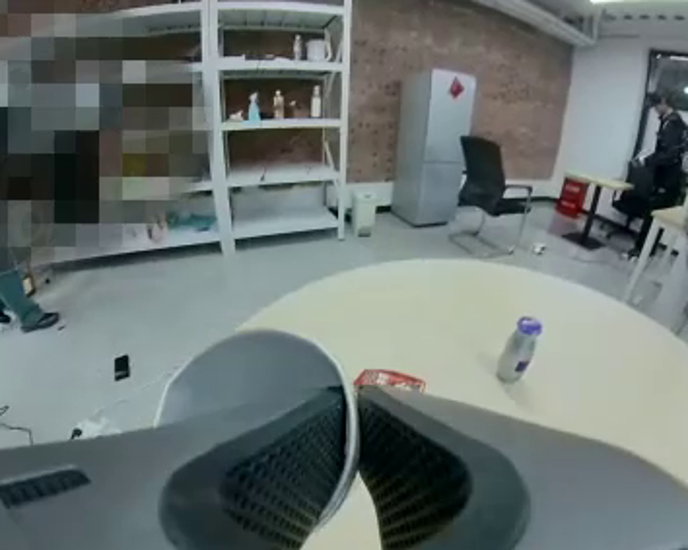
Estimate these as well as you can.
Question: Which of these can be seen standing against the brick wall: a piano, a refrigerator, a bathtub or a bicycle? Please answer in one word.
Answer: Refrigerator

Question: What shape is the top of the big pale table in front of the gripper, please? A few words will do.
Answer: Round, with a curved edge

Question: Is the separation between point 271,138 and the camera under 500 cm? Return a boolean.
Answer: true

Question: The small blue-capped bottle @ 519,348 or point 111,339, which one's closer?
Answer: small blue-capped bottle @ 519,348

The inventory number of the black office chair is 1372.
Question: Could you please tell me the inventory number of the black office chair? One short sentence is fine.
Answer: The inventory number of the black office chair is 1372.

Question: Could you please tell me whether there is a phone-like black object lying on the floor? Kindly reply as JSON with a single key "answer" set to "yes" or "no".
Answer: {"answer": "yes"}

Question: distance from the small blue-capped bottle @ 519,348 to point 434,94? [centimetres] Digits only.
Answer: 256

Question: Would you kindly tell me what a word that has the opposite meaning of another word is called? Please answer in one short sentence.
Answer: A word with the opposite meaning of another is called an antonym.

